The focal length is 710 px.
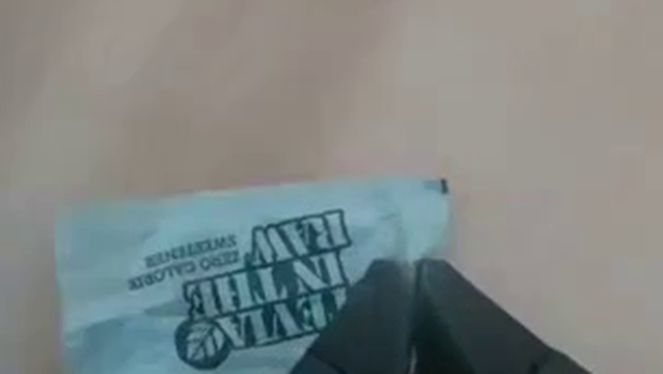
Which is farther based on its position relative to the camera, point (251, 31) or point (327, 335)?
point (251, 31)

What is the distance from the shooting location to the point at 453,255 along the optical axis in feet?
0.360

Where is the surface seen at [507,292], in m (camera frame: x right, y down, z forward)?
(0.027, 0.016, 0.109)

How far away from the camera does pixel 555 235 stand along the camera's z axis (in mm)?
112

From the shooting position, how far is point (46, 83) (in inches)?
4.45

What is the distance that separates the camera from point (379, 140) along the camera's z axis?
0.376 ft

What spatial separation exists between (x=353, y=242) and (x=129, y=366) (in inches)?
1.49

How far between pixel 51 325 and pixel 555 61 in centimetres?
9.1

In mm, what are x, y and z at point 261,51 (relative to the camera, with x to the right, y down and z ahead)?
(-12, -22, 117)

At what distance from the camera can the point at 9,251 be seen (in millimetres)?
106

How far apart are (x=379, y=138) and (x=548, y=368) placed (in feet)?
0.171

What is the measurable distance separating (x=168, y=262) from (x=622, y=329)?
7.0 centimetres

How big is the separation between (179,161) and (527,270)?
5.7 centimetres

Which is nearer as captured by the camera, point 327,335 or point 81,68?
point 327,335

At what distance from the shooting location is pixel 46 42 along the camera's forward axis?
0.116 meters

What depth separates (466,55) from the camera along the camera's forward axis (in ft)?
0.392

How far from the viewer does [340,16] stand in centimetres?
12.0

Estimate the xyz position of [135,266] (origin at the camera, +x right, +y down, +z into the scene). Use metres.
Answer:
(-0.029, 0.012, 0.106)

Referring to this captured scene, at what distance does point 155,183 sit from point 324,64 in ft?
0.111

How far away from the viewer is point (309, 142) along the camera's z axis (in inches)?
4.46
